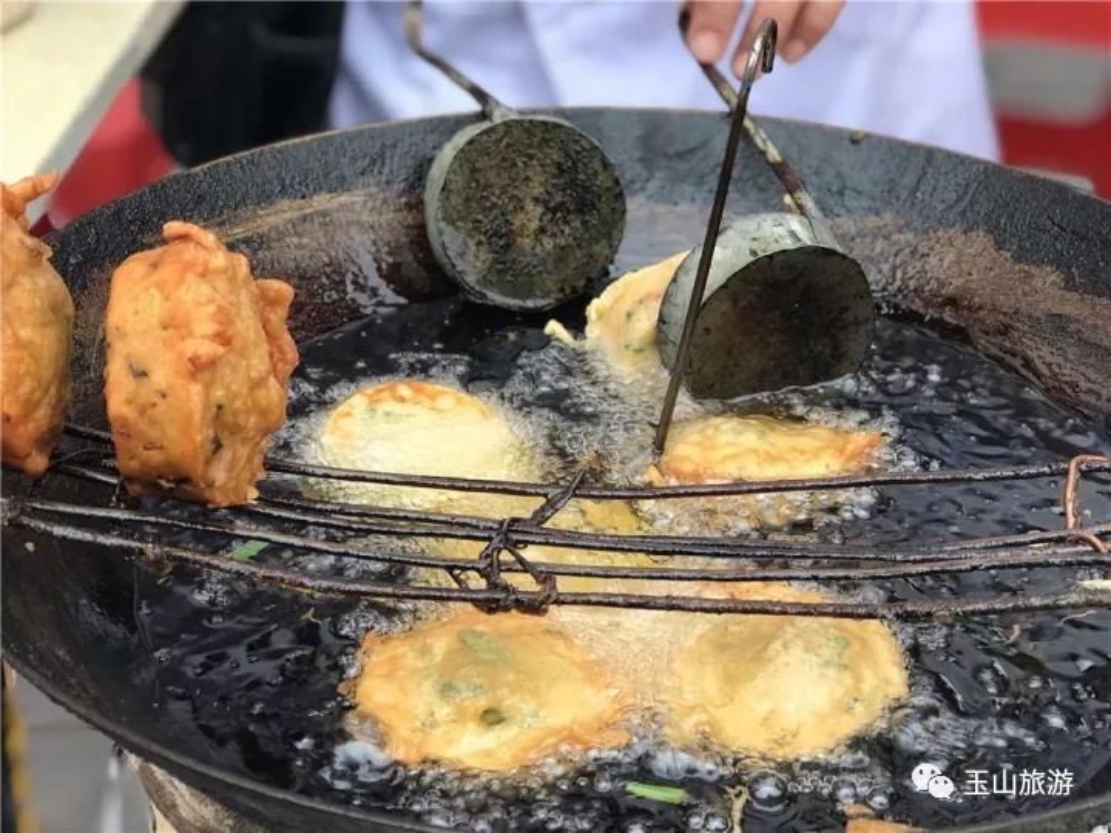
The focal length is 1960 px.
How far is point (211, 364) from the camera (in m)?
0.605
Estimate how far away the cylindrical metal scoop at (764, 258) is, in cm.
76.9
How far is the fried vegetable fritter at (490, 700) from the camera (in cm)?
62.5
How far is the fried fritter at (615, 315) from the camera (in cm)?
81.2
